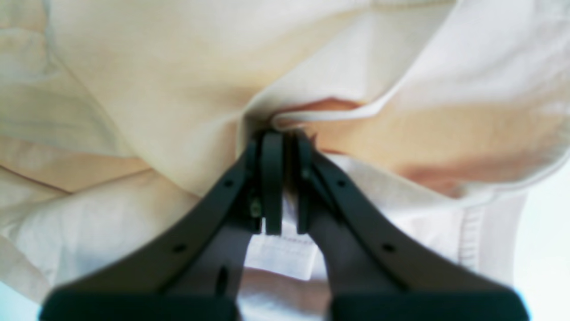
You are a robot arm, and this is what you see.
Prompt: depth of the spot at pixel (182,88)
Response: 12.7 centimeters

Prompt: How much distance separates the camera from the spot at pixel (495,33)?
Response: 11.4 centimeters

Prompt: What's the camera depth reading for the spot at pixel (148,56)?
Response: 12.3 centimeters

